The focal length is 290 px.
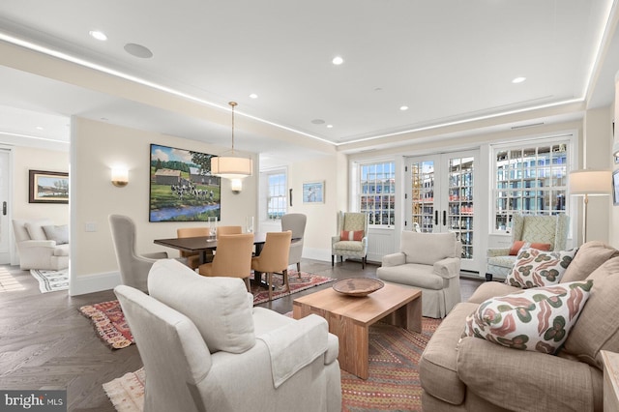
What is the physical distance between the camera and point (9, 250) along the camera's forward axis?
5.94 m

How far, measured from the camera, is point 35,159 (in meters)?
6.11

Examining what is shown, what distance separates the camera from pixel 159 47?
2.77 m

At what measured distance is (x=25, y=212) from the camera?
5.99m

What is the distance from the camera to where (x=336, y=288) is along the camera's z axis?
267 centimetres

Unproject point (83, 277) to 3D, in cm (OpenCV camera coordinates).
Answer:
(-310, 98, 401)

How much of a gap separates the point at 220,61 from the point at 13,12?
158 cm

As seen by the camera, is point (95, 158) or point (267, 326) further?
point (95, 158)

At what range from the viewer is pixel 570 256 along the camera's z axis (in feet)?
7.44

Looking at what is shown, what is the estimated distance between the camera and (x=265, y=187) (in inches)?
339

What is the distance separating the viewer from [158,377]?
50.9 inches

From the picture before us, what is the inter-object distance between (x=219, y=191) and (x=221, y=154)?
0.72 m

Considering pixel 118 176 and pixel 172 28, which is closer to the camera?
pixel 172 28

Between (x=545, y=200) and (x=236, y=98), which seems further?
(x=545, y=200)

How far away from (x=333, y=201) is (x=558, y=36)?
4.62 meters

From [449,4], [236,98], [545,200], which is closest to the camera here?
[449,4]

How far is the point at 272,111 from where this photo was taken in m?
4.54

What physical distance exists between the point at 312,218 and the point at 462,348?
19.1 ft

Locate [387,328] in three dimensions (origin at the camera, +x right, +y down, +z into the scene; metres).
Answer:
(0.77, 1.21, 2.90)

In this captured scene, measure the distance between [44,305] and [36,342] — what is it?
4.14 feet

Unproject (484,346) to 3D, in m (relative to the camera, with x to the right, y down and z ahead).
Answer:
(0.78, 0.63, 1.31)

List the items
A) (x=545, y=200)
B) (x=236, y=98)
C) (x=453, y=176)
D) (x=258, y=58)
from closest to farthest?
(x=258, y=58) < (x=236, y=98) < (x=545, y=200) < (x=453, y=176)

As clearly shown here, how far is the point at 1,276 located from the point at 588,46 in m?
8.59
